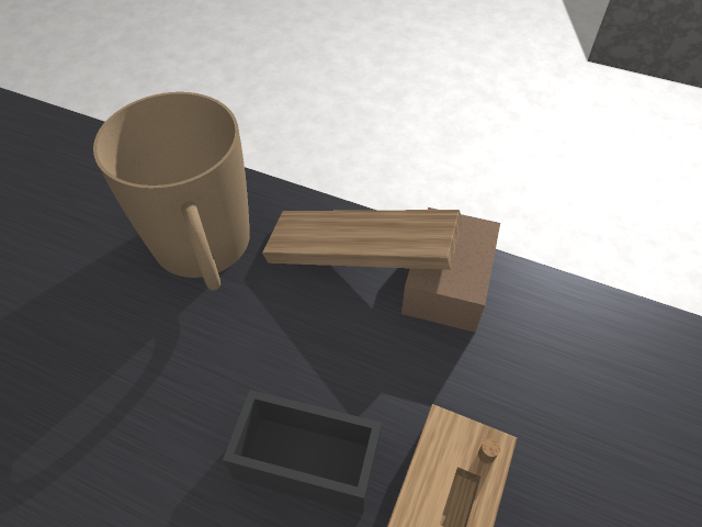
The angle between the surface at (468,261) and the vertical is 90 degrees.
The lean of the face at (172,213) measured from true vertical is 3 degrees.
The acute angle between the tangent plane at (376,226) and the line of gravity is 72 degrees.
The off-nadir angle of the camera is 36 degrees.
